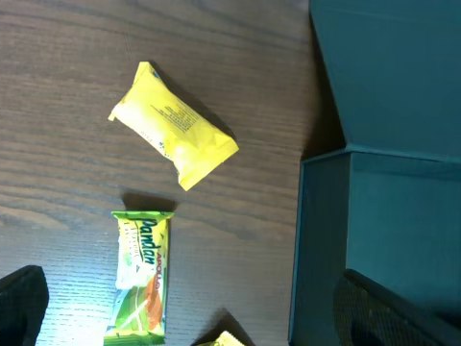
hand left of the green packet @ [137, 326]? -> No
Given a maximum fingertip travel of 9 centimeters, is the yellow Apollo packet @ [192, 143] out of reach of the gripper? -> Yes
In screen terms, is the yellow Apollo packet @ [192, 143] up or down from the green packet @ [137, 326]? -> up
